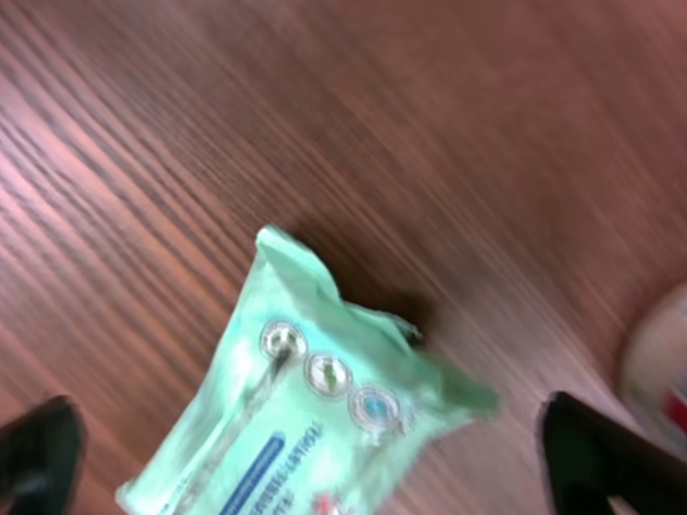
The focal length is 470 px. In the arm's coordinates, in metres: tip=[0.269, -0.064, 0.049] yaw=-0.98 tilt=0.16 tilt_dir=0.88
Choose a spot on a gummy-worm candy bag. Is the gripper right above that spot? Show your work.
Gummy-worm candy bag: at (317, 412)
Going straight down, the gripper lands at: (317, 339)
Gap right in the image: about 0.001 m
Gap up in the image: about -0.024 m
Image right, in the arm's axes = (cos(yaw), sin(yaw)) = (cos(-0.98), sin(-0.98)) = (0.557, -0.830)
Image up, in the arm's axes = (-sin(yaw), cos(yaw)) = (0.830, 0.557)
Move = gap right * image right + gap up * image up = 0.001 * (0.557, -0.830) + (-0.024) * (0.830, 0.557) = (-0.019, -0.014) m
Goal = tip + move = (0.269, -0.064) + (-0.019, -0.014) = (0.250, -0.078) m
Distance to move = sqrt((-0.019)^2 + (-0.014)^2) = 0.024 m
Lined up (within 0.02 m)? 0.024 >= 0.02, so no
